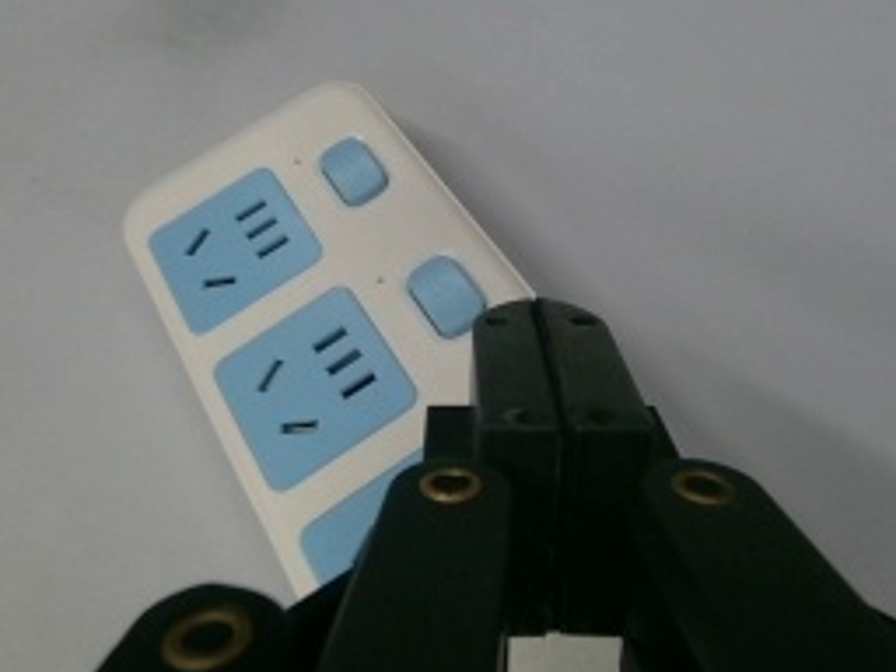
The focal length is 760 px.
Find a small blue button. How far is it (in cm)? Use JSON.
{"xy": [355, 173], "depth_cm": 17.7}
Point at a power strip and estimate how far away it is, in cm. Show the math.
Location: (323, 267)
Edge pixels: (204, 405), (485, 234)
Size in the image = √((485 − 204)² + (405 − 234)²) = 329 px
Real size ≈ 6.9 cm
Depth = focal length × real size / size in the image = 760 × 6.9 / 329 = 15.9 cm
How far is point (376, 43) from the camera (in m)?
0.237
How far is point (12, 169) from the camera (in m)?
0.243
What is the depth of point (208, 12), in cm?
25.9
